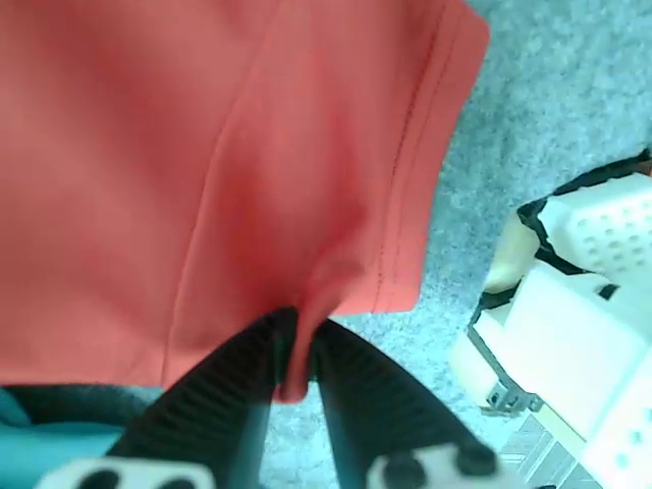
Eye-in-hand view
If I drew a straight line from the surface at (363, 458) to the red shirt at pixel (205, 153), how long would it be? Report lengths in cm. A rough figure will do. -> Somewhere around 8 cm.
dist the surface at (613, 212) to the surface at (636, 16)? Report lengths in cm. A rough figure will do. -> They're about 7 cm apart.
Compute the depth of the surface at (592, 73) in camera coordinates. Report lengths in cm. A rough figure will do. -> I'd estimate 17 cm.
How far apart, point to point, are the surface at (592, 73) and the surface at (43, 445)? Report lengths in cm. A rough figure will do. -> ~22 cm
